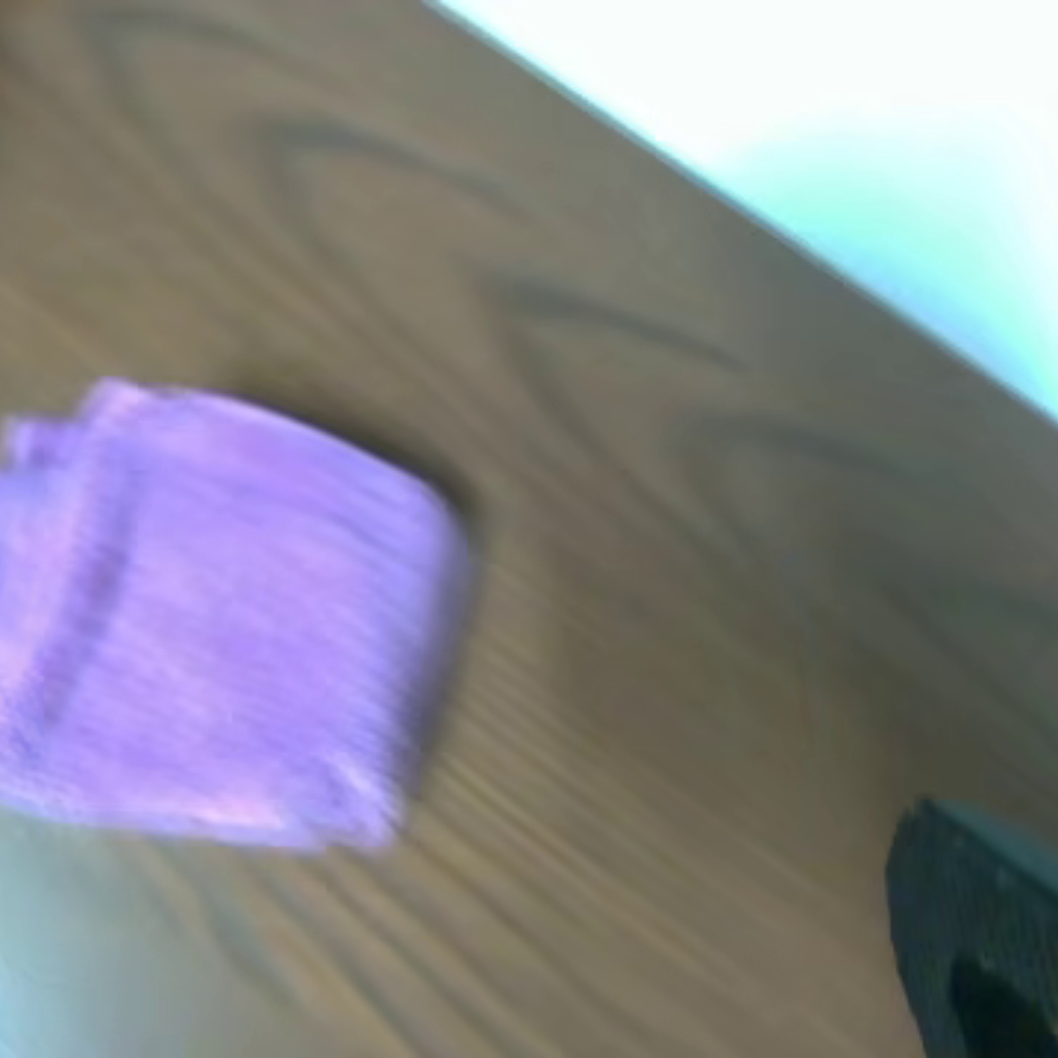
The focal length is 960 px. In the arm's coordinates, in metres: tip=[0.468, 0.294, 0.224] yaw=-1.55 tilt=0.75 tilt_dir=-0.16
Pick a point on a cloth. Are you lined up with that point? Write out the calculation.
Cloth: pixel (180, 601)
Going straight down, the gripper lands at: (300, 839)
Gap right in the picture ≈ -0.040 m
Gap up in the picture ≈ 0.067 m
Picture right, in the arm's axes = (cos(yaw), sin(yaw)) = (cos(-1.55), sin(-1.55)) = (0.021, -1.000)
Picture up, in the arm's axes = (-sin(yaw), cos(yaw)) = (1.000, 0.021)
Move = gap right · picture right + gap up · picture up = -0.040 · (0.021, -1.000) + 0.067 · (1.000, 0.021) = (0.066, 0.041) m
Target = tip + move = (0.468, 0.294) + (0.066, 0.041) = (0.534, 0.335) m
Length of the move = √(0.066² + 0.041²) = 0.078 m
Lined up (within 0.02 m)? 0.078 ≥ 0.02, so no
